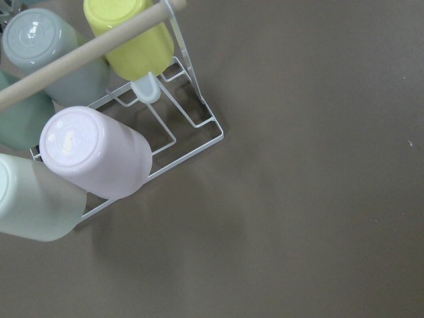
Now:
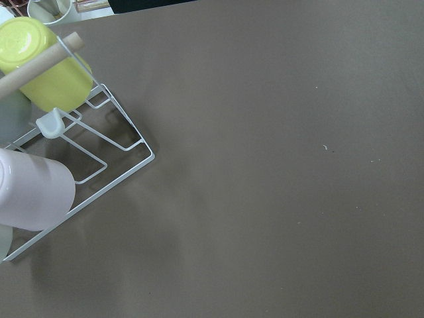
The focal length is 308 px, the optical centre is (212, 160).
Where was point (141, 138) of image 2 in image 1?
[212, 116]
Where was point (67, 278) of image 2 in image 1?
[128, 251]
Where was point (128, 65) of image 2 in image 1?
[201, 39]
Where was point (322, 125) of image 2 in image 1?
[409, 119]
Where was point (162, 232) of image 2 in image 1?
[227, 215]
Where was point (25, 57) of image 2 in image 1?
[121, 16]
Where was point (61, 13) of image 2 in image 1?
out of view
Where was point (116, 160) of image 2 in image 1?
[185, 137]
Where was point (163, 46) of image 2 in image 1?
[239, 22]
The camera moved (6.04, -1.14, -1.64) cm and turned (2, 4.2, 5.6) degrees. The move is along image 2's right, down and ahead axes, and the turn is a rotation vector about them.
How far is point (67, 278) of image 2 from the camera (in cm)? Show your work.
Match in image 1: (128, 251)
Lens distortion: small
Corrected for the turn = (128, 251) rotated by (-2, -4.2, -5.6) degrees = (112, 274)
Disparity in x = 112 - 67 = 45 px
Pixels from centre = 112 - 212 = -100 px
Depth = (focal length × move right - pixels from centre × move ahead) / disparity = (308 × 6.04 - (-100) × (-1.64)) / 45 = (1860.32 - 164) / 45 = 1696.32 / 45 = 37.7 cm
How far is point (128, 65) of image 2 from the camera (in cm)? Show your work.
Match in image 1: (201, 39)
Lens distortion: small
Corrected for the turn = (201, 39) rotated by (-2, -4.2, -5.6) degrees = (167, 53)
Disparity in x = 167 - 128 = 39 px
Pixels from centre = 167 - 212 = -45 px
Depth = (focal length × move right - pixels from centre × move ahead) / disparity = (308 × 6.04 - (-45) × (-1.64)) / 39 = (1860.32 - 73.8) / 39 = 1786.52 / 39 = 45.8 cm
